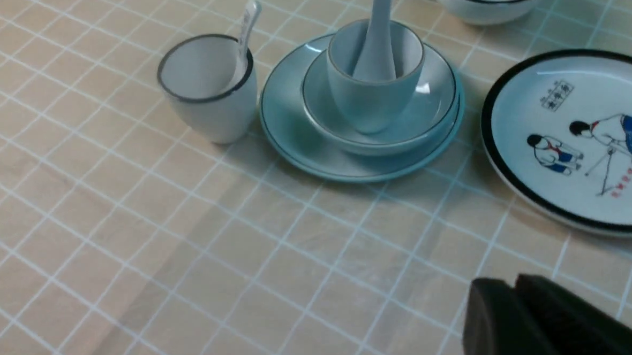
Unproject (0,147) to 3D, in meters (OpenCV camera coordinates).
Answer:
(-0.297, -0.028, 0.469)

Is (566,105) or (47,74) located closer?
(566,105)

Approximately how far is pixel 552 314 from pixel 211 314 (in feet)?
0.99

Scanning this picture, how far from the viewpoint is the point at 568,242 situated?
365 millimetres

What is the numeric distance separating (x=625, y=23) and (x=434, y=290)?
0.35m

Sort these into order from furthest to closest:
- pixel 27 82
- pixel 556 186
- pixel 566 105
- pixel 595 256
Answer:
1. pixel 27 82
2. pixel 566 105
3. pixel 556 186
4. pixel 595 256

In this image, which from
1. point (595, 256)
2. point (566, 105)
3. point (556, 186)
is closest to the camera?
point (595, 256)

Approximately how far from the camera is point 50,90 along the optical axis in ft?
1.66

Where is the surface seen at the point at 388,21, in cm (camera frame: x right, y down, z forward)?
(5.6, -12.0, 37.7)

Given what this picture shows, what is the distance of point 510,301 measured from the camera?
0.09 metres

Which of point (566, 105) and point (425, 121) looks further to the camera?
point (566, 105)

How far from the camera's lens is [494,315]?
0.292ft

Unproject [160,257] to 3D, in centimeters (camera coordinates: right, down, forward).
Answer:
(-12.3, 6.4, 39.1)

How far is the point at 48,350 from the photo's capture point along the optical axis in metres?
0.36

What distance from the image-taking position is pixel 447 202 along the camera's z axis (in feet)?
1.29

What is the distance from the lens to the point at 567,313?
92 mm

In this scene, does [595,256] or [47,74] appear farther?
[47,74]

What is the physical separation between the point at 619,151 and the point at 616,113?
0.04 m

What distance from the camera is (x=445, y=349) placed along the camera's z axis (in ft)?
1.09

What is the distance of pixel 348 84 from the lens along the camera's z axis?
1.176 feet

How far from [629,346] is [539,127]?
375 millimetres

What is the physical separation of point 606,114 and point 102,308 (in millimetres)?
445

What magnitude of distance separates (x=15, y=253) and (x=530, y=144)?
0.44m
